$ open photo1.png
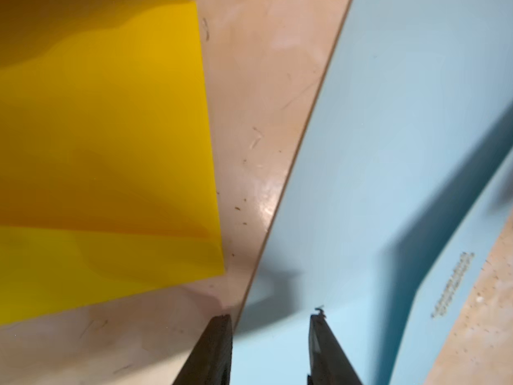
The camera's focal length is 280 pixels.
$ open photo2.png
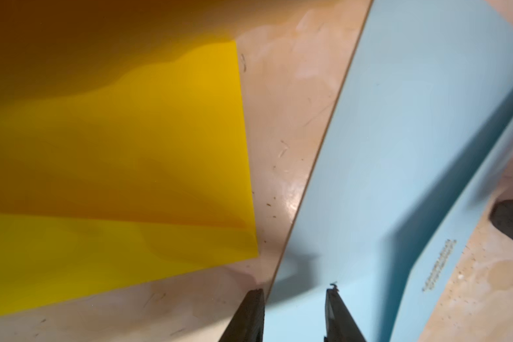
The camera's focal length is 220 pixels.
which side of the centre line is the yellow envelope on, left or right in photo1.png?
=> left
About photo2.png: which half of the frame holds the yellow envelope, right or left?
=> left
